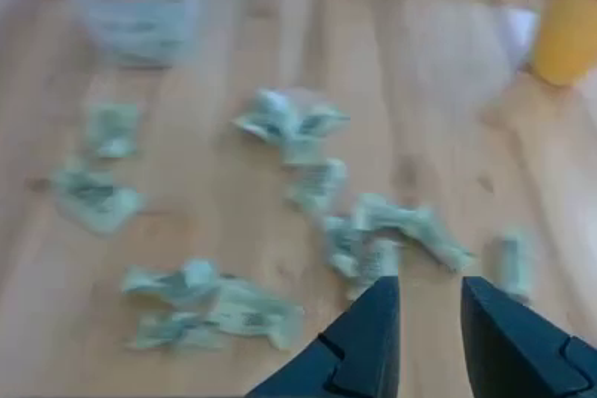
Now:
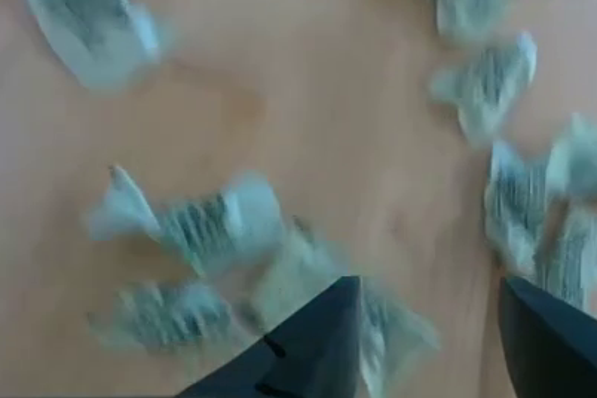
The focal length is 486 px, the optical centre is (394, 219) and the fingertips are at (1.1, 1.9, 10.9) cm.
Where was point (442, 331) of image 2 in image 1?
[311, 311]
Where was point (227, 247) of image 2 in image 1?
[189, 291]
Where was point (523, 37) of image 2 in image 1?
[331, 159]
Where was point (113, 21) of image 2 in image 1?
[109, 196]
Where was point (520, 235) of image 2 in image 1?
[347, 259]
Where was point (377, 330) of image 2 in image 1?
[277, 315]
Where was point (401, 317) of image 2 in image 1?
[290, 308]
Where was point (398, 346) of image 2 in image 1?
[289, 320]
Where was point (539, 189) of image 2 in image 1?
[355, 234]
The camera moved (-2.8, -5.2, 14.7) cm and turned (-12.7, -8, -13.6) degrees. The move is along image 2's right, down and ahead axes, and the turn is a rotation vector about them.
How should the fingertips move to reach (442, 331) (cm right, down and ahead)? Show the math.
Same point in image 1: (311, 311)
Lens distortion: small
Corrected for the turn = (311, 311) rotated by (12.7, 8, 13.6) degrees = (374, 189)
Parallax in y = 189 - 331 = -142 px
Pixels from centre = 189 - 219 = -30 px
Depth = (focal length × move down - pixels from centre × move ahead) / parallax = (486 × (-5.2) - (-30) × 14.7) / (-142) = (-2527.2 - (-441)) / (-142) = -2086.2 / (-142) = 14.7 cm
Right of the camera = (x - centre x) × depth / focal length = (442 - 394) × 14.7 / 486 = 1.5 cm
Down from the camera = (y - centre y) × depth / focal length = (331 - 219) × 14.7 / 486 = 3.4 cm
From the fingertips = (right, down, depth) - fingertips = (1.5, 3.4, 14.7) - (1.1, 1.9, 10.9) = (0.4, 1.5, 3.8) cm
Between the fingers? no
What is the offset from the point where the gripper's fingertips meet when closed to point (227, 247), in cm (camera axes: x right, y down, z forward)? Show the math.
Same point in image 1: (189, 291)
Lens distortion: small
Corrected for the turn = (189, 291) rotated by (12.7, 8, 13.6) degrees = (266, 143)
Parallax in y = 143 - 247 = -104 px
Pixels from centre = 143 - 219 = -76 px
Depth = (focal length × move down - pixels from centre × move ahead) / parallax = (486 × (-5.2) - (-76) × 14.7) / (-104) = (-2527.2 - (-1117.2)) / (-104) = -1410 / (-104) = 13.6 cm
Right of the camera = (x - centre x) × depth / focal length = (227 - 394) × 13.6 / 486 = -4.7 cm
Down from the camera = (y - centre y) × depth / focal length = (247 - 219) × 13.6 / 486 = 0.8 cm
From the fingertips = (right, down, depth) - fingertips = (-4.7, 0.8, 13.6) - (1.1, 1.9, 10.9) = (-5.8, -1.1, 2.7) cm
Between the fingers? no
